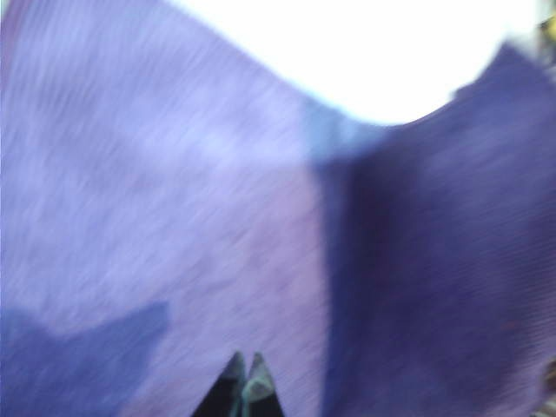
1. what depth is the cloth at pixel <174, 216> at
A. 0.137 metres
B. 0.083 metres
A
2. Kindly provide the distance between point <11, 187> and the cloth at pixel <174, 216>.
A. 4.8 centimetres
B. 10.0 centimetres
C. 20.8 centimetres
A
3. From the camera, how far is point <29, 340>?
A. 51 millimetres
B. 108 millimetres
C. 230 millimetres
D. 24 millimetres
B
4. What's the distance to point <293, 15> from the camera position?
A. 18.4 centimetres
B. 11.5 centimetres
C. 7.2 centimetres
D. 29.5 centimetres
A
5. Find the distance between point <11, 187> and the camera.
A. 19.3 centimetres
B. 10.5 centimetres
B
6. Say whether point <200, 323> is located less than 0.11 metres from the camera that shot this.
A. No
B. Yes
A
